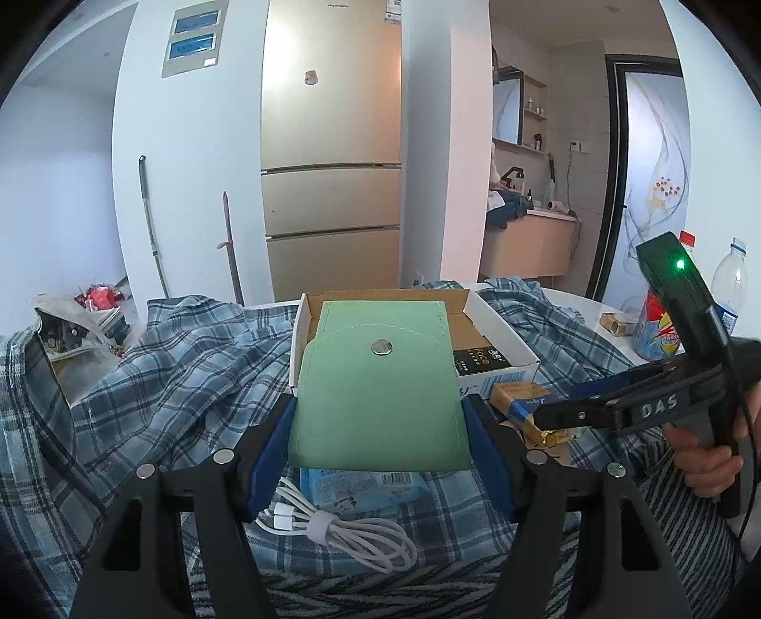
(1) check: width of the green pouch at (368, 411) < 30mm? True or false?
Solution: False
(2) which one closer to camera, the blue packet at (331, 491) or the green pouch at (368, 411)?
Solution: green pouch
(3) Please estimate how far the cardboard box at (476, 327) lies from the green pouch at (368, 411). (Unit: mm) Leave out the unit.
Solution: 321
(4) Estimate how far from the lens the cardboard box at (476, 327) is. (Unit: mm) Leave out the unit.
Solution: 397
